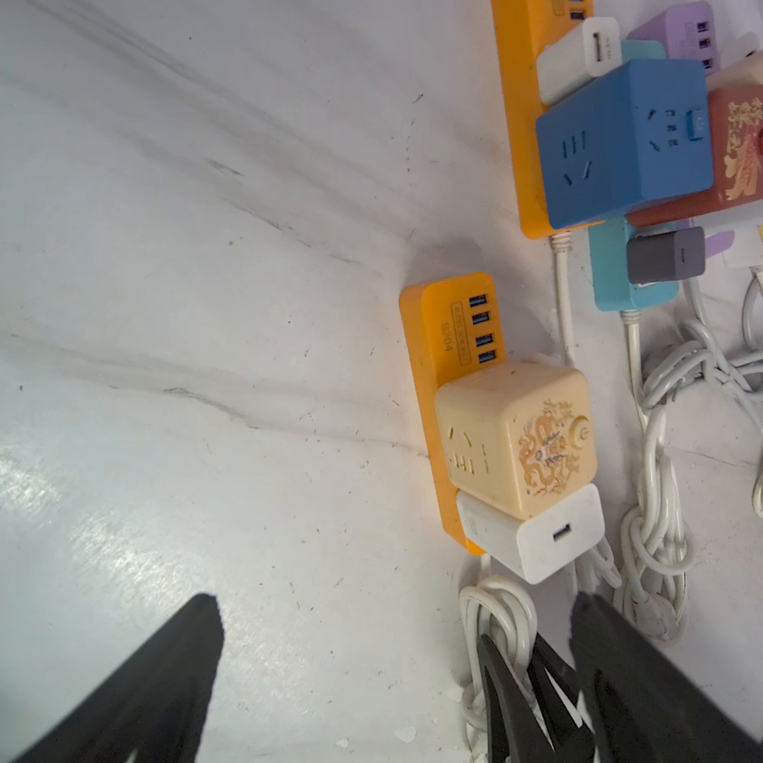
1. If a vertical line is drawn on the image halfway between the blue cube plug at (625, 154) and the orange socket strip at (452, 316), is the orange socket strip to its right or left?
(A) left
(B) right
(A) left
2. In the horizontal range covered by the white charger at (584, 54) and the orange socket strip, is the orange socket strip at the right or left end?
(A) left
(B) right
(A) left
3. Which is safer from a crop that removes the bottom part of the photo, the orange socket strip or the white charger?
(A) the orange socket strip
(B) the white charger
(B) the white charger
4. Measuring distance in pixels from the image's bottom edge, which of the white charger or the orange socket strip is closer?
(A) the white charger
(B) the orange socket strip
(B) the orange socket strip
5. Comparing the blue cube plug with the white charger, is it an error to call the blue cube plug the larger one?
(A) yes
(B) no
(B) no
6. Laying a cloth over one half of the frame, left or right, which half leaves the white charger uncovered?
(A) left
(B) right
(A) left
